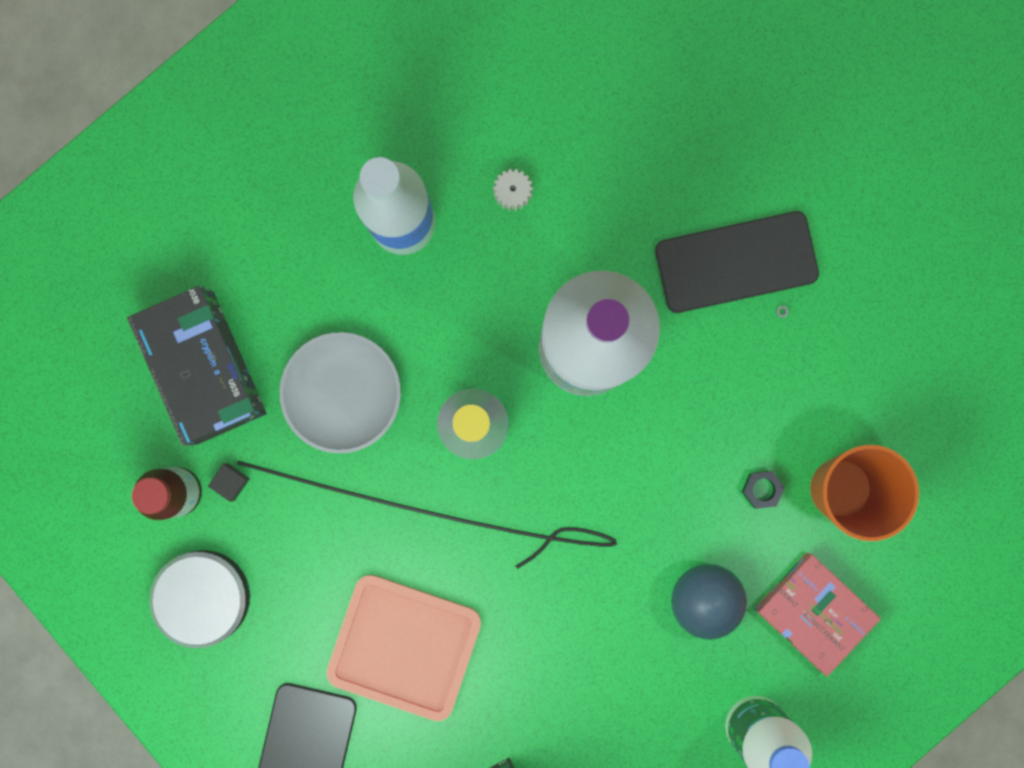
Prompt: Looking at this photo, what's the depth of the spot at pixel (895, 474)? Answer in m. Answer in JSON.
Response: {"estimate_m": 1.26}

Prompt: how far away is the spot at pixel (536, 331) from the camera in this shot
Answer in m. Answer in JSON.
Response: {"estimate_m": 1.35}

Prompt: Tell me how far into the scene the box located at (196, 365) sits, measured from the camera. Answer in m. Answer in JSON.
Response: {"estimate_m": 1.28}

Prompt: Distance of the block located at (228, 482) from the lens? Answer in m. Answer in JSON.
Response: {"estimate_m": 1.32}

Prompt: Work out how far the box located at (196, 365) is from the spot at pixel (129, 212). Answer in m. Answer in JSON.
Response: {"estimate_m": 0.18}

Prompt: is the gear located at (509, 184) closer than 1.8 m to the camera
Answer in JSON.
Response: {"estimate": true}

